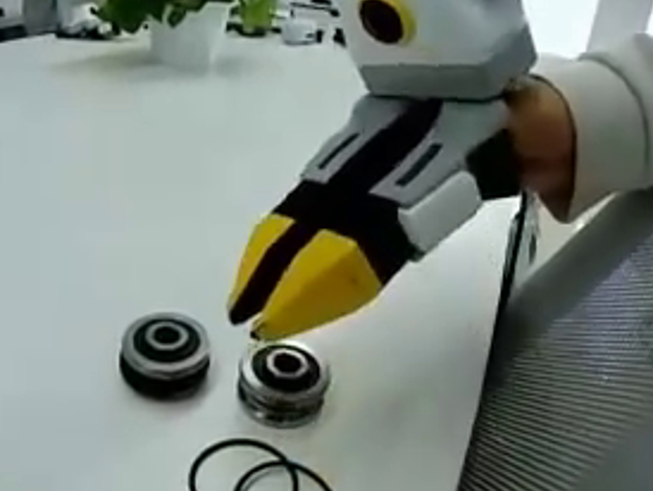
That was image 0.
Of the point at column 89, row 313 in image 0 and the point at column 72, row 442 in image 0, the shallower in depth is the point at column 72, row 442 in image 0.
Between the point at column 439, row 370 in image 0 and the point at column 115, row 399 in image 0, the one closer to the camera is the point at column 115, row 399 in image 0.
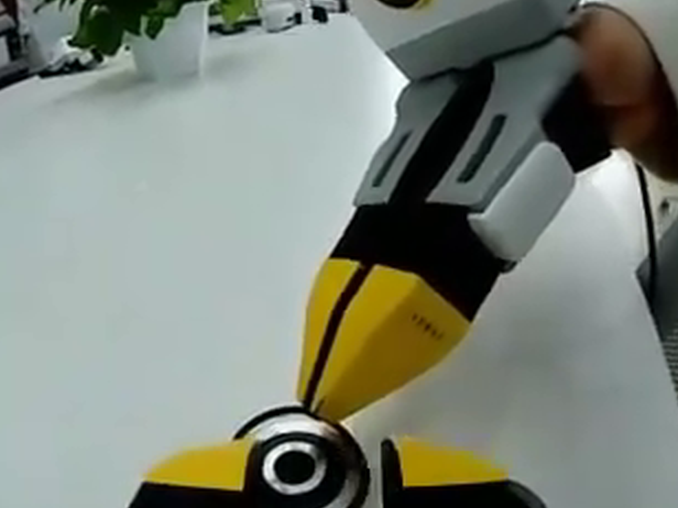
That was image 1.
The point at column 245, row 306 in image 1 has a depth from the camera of 229 millimeters.
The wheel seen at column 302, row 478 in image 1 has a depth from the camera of 131 millimeters.
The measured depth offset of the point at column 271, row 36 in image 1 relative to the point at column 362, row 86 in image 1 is 505 millimeters.
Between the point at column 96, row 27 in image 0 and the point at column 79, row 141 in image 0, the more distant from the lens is the point at column 96, row 27 in image 0.
